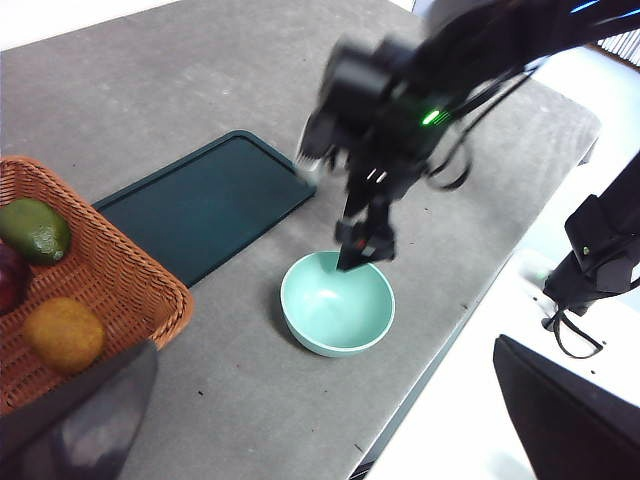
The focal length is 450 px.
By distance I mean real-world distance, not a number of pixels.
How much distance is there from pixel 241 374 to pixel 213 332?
55mm

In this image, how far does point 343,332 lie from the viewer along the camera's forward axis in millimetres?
499

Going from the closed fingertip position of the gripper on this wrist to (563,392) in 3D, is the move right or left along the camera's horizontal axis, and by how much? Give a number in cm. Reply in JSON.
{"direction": "right", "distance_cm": 4.6}

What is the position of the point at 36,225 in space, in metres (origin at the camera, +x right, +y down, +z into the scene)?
(-0.286, -0.015, 0.448)

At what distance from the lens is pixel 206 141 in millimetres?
661

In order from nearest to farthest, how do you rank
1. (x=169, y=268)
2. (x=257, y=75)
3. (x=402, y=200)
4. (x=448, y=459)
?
(x=448, y=459)
(x=169, y=268)
(x=402, y=200)
(x=257, y=75)

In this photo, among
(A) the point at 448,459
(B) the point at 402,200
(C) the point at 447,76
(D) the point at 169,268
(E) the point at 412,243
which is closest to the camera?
(C) the point at 447,76

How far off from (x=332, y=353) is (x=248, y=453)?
118mm

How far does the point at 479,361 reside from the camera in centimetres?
51.5

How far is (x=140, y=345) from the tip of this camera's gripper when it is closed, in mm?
49

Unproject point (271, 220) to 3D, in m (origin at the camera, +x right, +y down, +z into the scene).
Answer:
(-0.072, -0.026, 0.584)

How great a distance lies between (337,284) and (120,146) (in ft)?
1.175

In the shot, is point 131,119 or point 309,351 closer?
point 309,351

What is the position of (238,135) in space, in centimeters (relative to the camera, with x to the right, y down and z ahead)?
(-13.2, -15.6, 67.4)

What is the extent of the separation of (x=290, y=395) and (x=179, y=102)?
48.8 centimetres

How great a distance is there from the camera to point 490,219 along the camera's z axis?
66.5 cm

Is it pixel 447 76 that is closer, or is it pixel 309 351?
pixel 447 76

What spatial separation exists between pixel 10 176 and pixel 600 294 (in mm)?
674

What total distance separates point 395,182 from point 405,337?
0.619 ft

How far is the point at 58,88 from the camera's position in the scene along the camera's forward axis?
2.216ft

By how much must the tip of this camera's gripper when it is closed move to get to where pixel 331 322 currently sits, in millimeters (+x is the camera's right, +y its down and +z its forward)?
(3, 63, 385)

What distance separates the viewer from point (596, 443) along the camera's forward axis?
82 mm

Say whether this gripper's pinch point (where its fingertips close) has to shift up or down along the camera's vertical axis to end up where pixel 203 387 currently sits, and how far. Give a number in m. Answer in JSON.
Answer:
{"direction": "down", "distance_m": 0.113}

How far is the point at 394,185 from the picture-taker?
0.432 meters

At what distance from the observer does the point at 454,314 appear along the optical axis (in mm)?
548

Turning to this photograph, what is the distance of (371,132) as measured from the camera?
0.402 metres

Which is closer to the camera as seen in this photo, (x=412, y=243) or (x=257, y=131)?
(x=412, y=243)
